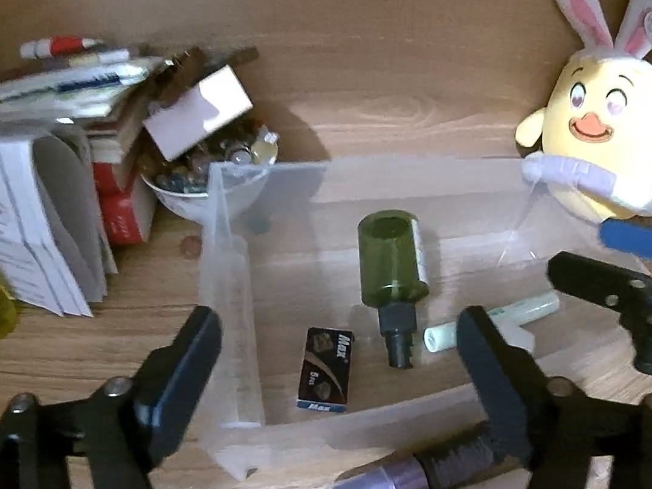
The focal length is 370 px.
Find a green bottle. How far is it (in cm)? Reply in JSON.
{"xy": [394, 283], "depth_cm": 20.5}
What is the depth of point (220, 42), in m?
0.270
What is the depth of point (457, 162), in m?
0.250
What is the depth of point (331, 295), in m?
0.244
